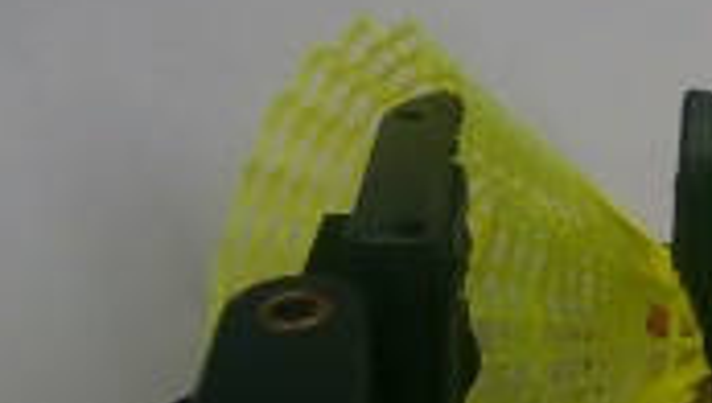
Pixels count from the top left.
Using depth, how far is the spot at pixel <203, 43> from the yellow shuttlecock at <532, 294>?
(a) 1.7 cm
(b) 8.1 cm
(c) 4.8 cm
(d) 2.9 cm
(b) 8.1 cm
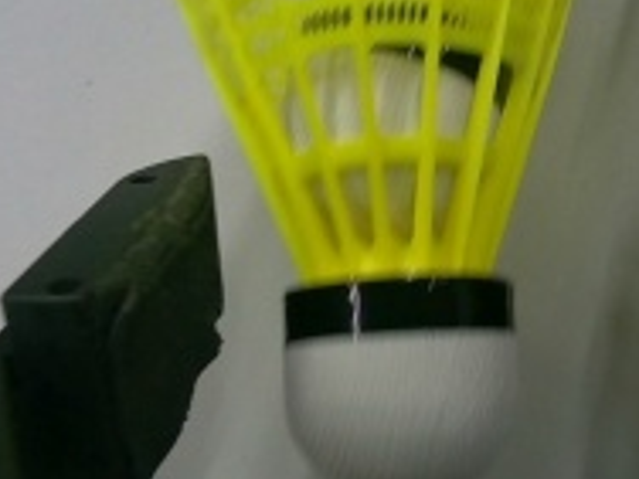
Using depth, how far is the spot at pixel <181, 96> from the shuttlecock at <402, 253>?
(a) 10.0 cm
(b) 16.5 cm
(a) 10.0 cm
